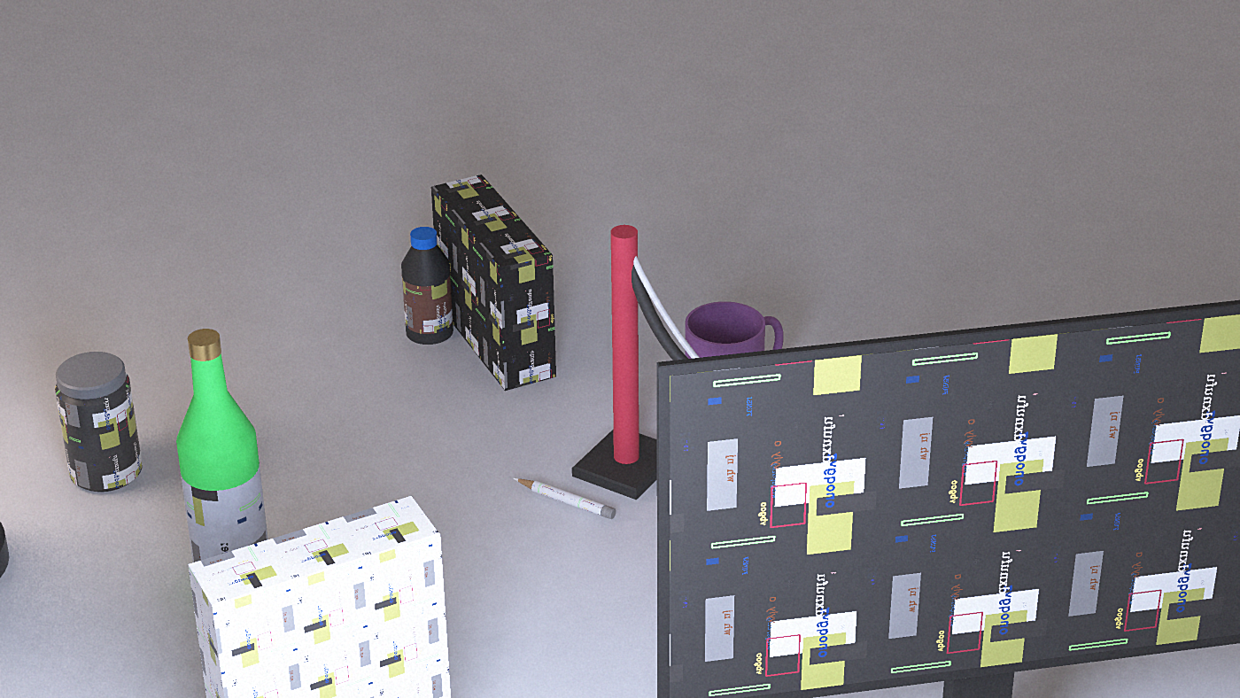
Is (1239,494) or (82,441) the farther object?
(82,441)

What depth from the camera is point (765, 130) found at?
10.542 ft

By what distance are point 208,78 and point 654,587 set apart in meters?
1.277

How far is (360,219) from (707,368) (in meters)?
1.245

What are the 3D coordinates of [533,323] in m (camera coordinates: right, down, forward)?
(-0.096, -0.028, 2.677)

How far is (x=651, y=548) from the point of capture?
8.101ft

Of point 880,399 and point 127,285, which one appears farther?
point 127,285

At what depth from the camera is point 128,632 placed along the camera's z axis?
2368mm

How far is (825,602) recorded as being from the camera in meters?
2.013

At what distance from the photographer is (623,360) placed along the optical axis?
2493 mm

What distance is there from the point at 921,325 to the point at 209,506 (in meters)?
0.913

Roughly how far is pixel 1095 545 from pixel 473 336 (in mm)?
945

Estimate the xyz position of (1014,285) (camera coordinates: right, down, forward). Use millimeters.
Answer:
(473, -76, 2884)

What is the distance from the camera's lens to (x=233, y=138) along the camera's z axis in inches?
126.33

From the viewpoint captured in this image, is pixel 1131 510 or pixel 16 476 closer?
pixel 1131 510

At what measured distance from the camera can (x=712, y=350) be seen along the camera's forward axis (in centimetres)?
259.9

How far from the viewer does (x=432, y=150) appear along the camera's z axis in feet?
10.424
